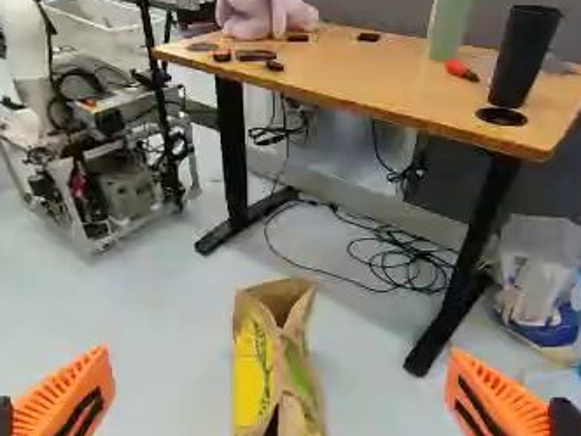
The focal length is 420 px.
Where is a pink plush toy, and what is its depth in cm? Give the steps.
Location: (259, 6)
Edges: (216, 0), (305, 0)
Size in pixels = 305 - 216 = 89 px
True size ≈ 26.2 cm
Distance = focal length * true size / size in pixels = 420 * 26.2 / 89 = 123.6 cm
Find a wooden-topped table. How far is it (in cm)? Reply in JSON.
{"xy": [403, 84], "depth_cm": 93.5}
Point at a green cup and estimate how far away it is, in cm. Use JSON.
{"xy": [452, 20], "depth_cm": 101.1}
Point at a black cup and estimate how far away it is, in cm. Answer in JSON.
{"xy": [522, 55], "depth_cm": 76.2}
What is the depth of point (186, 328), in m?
1.315
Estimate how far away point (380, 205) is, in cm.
169.0
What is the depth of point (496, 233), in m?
1.411
